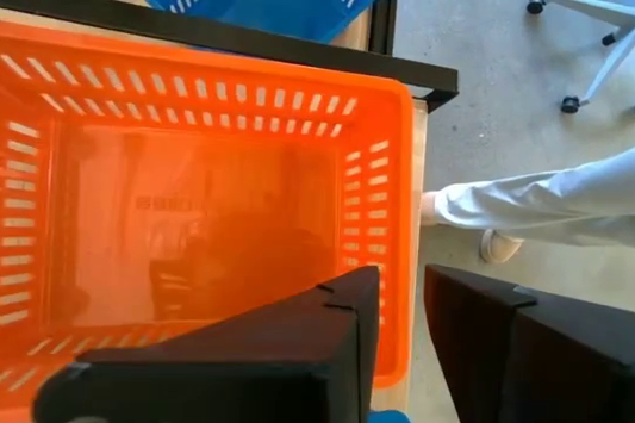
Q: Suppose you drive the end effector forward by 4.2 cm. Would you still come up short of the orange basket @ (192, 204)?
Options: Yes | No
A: Yes
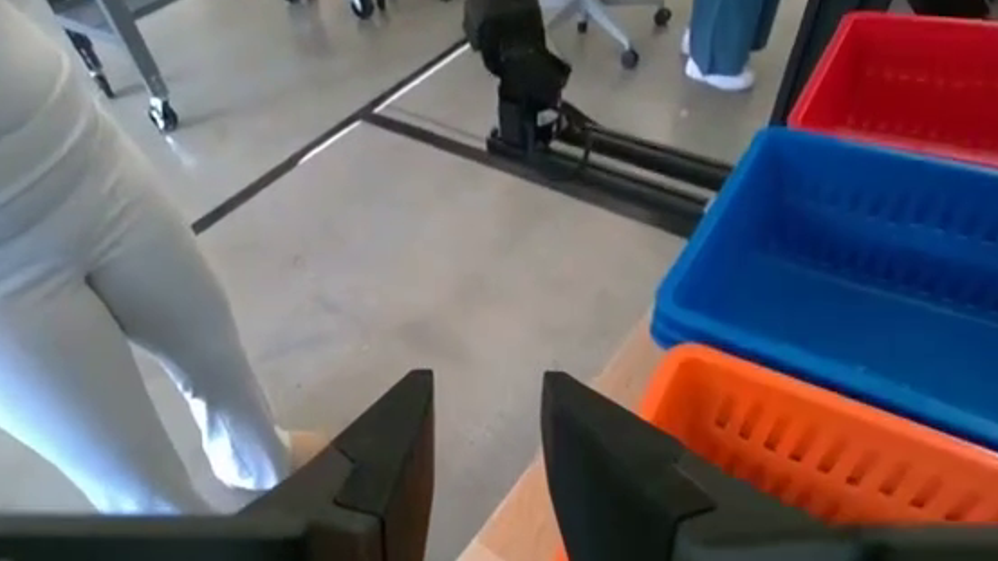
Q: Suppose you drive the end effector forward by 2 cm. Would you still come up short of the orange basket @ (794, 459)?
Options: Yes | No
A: Yes
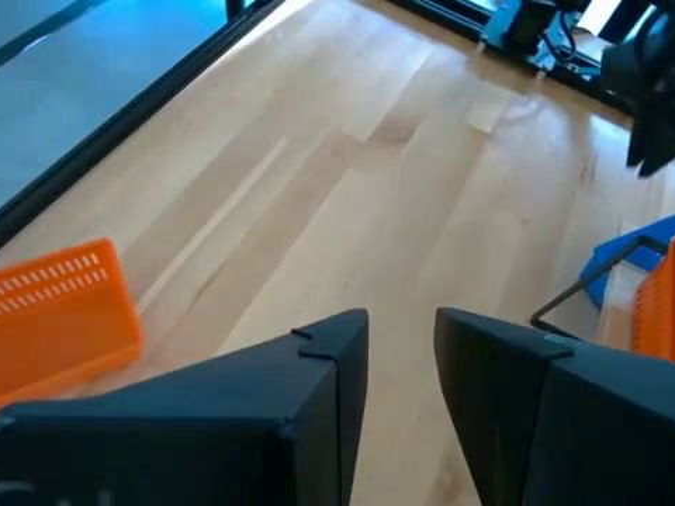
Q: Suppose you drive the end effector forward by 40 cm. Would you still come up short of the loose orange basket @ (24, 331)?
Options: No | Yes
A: No
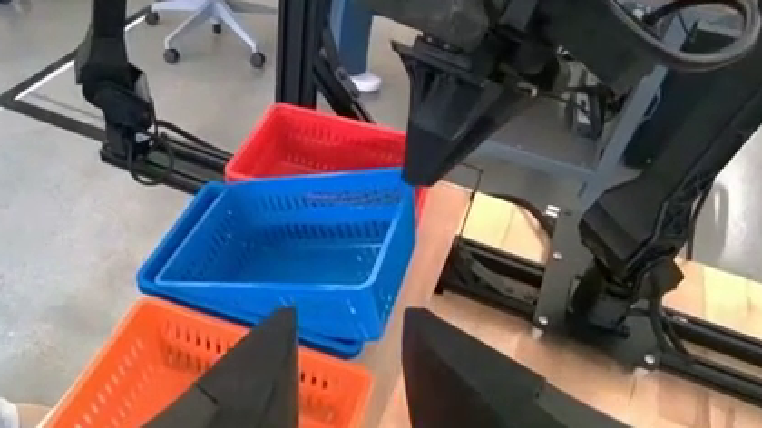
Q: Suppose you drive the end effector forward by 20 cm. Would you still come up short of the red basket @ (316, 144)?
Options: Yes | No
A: Yes
